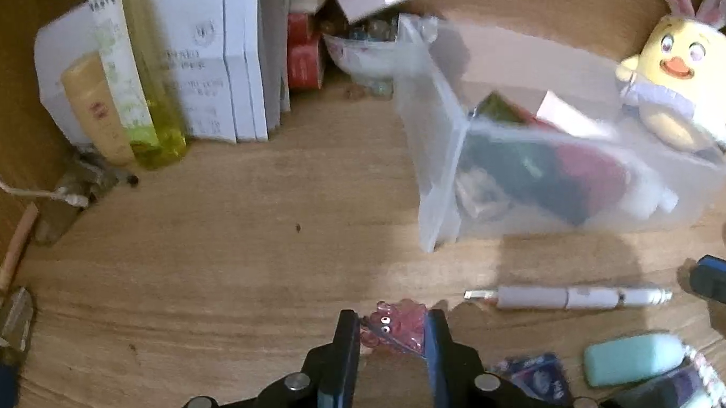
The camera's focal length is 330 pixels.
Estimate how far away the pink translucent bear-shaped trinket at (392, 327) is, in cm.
15.1
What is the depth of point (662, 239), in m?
0.193
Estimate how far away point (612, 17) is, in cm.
27.7
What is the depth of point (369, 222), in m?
0.182
